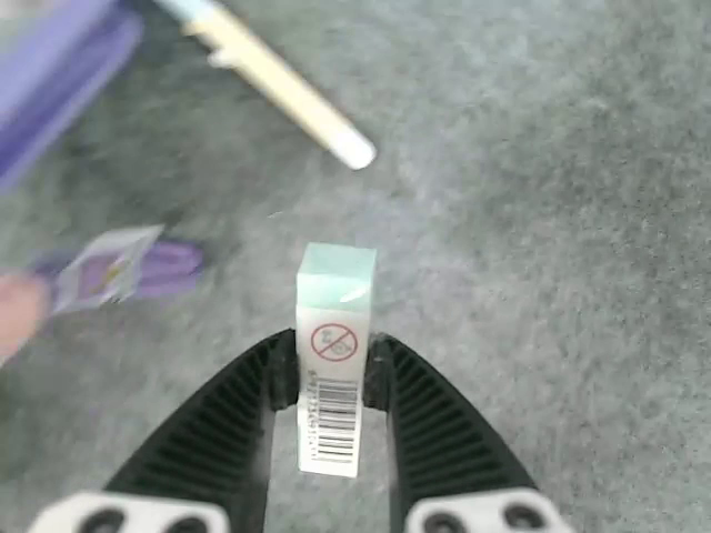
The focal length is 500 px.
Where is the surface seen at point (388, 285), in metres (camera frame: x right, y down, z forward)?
(0.010, 0.008, 0.229)

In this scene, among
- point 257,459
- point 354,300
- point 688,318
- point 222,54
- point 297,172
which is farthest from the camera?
point 688,318

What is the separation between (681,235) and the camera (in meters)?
0.226

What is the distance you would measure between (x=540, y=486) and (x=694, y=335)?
109 millimetres

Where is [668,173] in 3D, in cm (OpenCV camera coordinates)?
(13.1, -4.1, 21.7)

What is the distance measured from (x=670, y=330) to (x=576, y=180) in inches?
3.55

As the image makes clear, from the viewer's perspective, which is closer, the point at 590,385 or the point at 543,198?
the point at 543,198

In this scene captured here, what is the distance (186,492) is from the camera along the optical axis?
0.079 metres

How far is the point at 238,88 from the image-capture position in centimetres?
20.1

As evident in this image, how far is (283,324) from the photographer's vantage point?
23.3 cm

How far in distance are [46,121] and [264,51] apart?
0.081 m

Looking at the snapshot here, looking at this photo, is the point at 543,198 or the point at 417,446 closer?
the point at 417,446

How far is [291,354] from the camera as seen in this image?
0.404 ft

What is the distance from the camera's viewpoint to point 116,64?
171mm

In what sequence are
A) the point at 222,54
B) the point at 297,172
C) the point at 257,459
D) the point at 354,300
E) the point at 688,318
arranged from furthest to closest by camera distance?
1. the point at 688,318
2. the point at 297,172
3. the point at 222,54
4. the point at 354,300
5. the point at 257,459

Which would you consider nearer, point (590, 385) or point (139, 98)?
point (139, 98)

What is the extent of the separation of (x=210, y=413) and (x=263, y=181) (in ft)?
0.439

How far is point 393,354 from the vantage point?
0.406 feet

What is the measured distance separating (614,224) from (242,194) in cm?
16.4

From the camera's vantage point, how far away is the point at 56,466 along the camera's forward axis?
253mm

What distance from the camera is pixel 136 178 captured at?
0.692 feet

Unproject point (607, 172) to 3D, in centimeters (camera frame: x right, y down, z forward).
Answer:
(10.4, -4.1, 21.6)

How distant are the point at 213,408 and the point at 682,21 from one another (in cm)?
22.3
